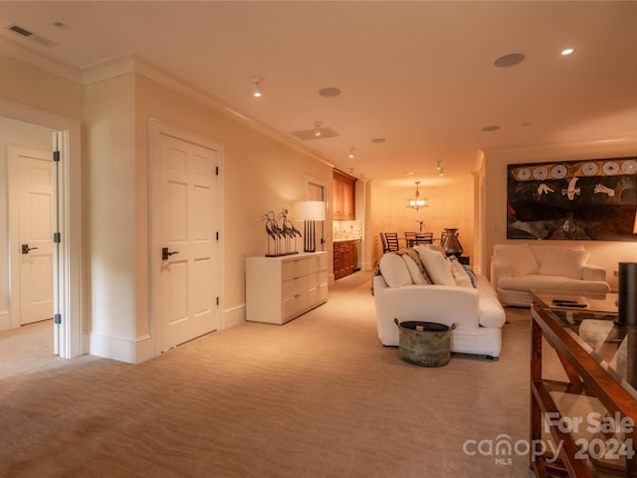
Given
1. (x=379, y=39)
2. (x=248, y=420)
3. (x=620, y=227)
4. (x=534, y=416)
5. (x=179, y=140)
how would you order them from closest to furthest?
1. (x=534, y=416)
2. (x=248, y=420)
3. (x=379, y=39)
4. (x=179, y=140)
5. (x=620, y=227)

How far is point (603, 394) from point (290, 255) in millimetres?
4180

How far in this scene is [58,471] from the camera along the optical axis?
1.66 meters

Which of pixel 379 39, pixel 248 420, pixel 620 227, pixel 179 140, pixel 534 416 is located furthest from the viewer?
pixel 620 227

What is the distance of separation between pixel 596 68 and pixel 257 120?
3.58 metres

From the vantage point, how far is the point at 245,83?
138 inches

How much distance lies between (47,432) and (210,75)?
120 inches

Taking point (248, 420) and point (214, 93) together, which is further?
point (214, 93)

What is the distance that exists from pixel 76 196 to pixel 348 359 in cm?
289

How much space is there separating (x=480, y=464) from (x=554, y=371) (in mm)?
1580

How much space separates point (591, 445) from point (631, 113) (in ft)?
16.3

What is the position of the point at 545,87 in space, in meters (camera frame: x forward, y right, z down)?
(3.73, 2.33, -1.56)

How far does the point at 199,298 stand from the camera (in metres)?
3.77

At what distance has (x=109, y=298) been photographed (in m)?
3.14

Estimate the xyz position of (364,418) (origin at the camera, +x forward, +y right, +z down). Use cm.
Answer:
(220, 28, 111)

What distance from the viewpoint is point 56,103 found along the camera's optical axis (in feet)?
9.85

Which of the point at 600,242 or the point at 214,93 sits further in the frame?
the point at 600,242

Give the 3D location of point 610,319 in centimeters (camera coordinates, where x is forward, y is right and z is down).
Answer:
(159, 127, 35)

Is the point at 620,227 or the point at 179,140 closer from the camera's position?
the point at 179,140

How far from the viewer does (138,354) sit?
3.04 metres

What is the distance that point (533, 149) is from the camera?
624cm

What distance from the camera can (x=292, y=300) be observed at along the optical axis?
4.60 meters

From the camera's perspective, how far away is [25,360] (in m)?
3.06
